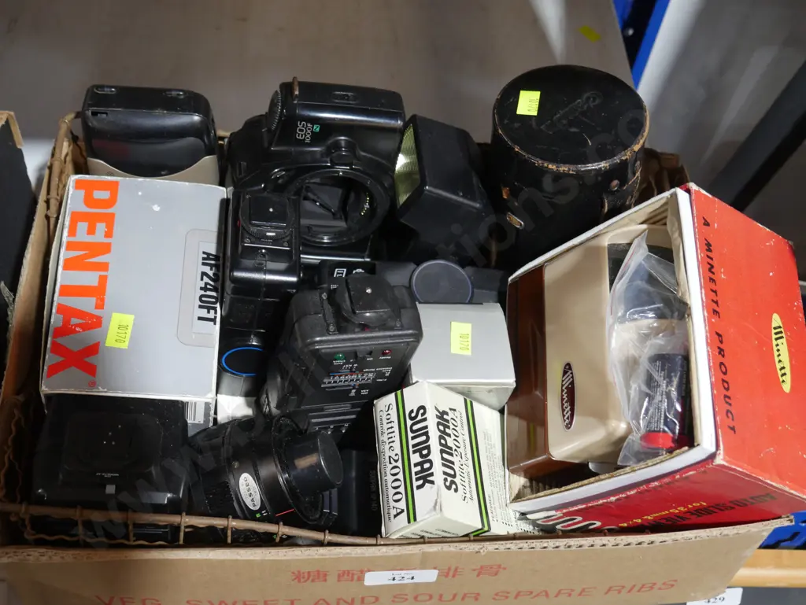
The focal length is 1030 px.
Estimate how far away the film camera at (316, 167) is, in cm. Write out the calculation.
Edges: (312, 81), (312, 263)
Physical span ~ 11.6 cm
Span in pixels = 263 - 81 = 182 px
Distance from the camera = focal length * physical span / span in pixels = 1030 * 11.6 / 182 = 65.6 cm
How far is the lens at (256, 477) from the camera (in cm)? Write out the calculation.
Edges: (193, 470), (343, 470)
Physical span ~ 7.6 cm
Span in pixels = 343 - 193 = 150 px
Distance from the camera = focal length * physical span / span in pixels = 1030 * 7.6 / 150 = 52.2 cm
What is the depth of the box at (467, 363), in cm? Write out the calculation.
Edges: (407, 376), (515, 376)
Physical span ~ 6.7 cm
Span in pixels = 515 - 407 = 108 px
Distance from the camera = focal length * physical span / span in pixels = 1030 * 6.7 / 108 = 63.9 cm
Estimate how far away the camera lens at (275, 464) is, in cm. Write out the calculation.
Edges: (193, 470), (343, 470)
Physical span ~ 7.6 cm
Span in pixels = 343 - 193 = 150 px
Distance from the camera = focal length * physical span / span in pixels = 1030 * 7.6 / 150 = 52.2 cm
